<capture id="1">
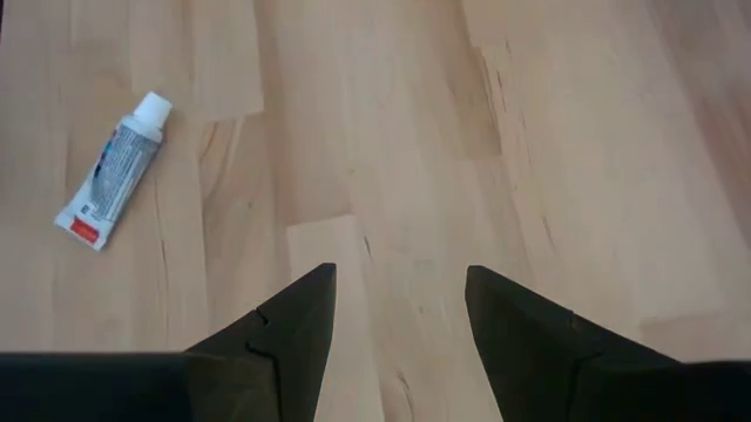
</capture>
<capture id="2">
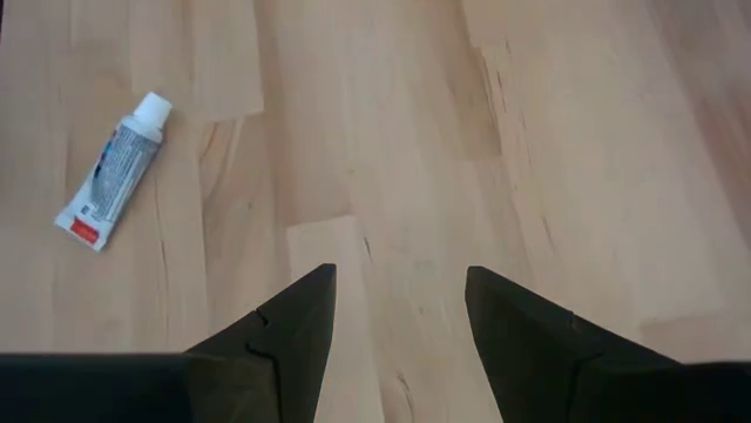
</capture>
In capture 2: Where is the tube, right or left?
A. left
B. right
A.

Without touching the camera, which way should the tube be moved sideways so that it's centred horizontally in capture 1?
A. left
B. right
B.

